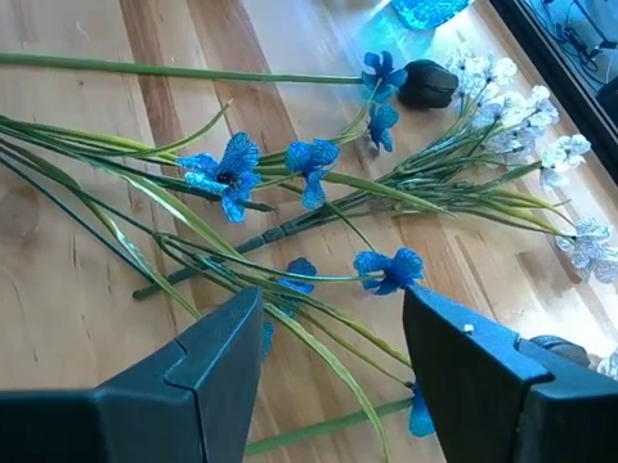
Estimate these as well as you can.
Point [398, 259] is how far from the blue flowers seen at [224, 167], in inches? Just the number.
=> 3.7
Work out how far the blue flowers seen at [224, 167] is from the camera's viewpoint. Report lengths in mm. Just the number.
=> 163
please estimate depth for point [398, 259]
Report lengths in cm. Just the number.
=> 20.3
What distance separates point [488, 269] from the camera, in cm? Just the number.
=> 27.9
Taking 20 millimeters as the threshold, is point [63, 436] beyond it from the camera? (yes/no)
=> Yes.
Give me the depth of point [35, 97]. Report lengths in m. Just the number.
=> 0.209
